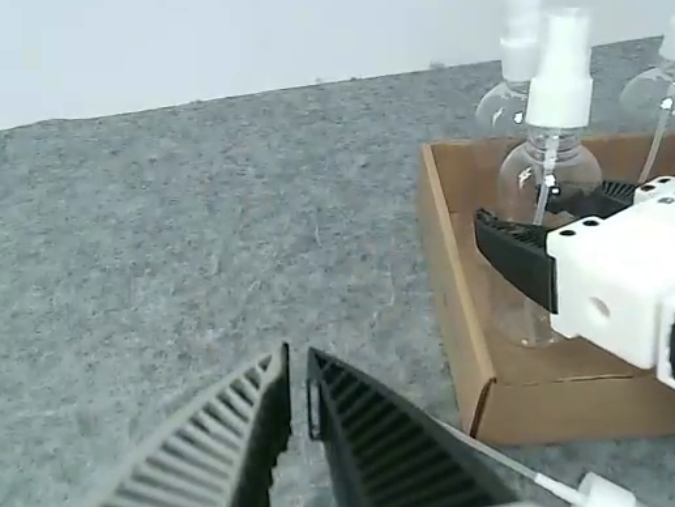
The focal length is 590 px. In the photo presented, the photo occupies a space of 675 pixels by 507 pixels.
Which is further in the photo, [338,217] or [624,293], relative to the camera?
[338,217]

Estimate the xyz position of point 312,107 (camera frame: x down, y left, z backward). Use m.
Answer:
(-0.124, 0.021, -0.505)

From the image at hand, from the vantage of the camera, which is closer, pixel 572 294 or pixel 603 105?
pixel 572 294

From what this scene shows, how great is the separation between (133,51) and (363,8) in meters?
0.21

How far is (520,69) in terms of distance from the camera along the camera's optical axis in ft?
0.92

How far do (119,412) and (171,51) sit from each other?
34.9cm

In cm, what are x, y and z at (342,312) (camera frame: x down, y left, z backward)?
(3.6, -0.3, -35.1)

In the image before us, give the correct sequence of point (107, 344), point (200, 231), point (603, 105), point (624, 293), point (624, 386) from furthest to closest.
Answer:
point (603, 105)
point (200, 231)
point (107, 344)
point (624, 386)
point (624, 293)

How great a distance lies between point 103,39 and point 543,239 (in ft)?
1.45

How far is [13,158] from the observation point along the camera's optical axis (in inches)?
18.72

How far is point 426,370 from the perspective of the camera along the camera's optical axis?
319mm

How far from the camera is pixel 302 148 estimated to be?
0.47 meters

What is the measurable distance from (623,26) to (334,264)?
1.395 ft

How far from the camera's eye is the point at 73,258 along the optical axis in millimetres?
391

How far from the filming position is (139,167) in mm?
455

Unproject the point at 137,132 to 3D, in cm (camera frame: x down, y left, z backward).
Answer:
(-9.9, 16.3, -49.0)

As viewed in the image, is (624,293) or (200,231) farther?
(200,231)

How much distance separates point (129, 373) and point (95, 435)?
0.04 m

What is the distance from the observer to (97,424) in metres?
0.30

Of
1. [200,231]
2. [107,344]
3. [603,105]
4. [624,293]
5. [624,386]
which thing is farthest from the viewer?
[603,105]

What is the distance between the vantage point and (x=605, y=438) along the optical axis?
0.864 ft

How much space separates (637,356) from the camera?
18.8cm

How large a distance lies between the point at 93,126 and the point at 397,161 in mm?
257
